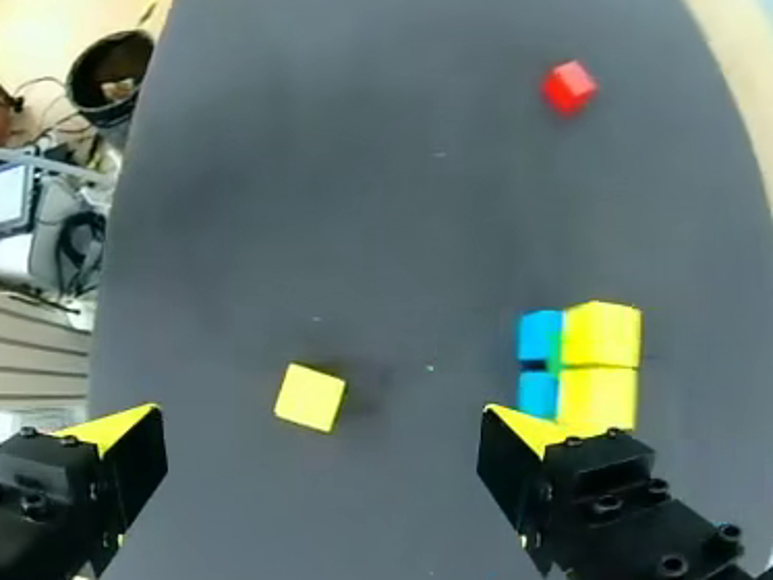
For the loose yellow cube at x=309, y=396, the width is 3.3 cm.
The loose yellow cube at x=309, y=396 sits 23.0 cm from the camera.
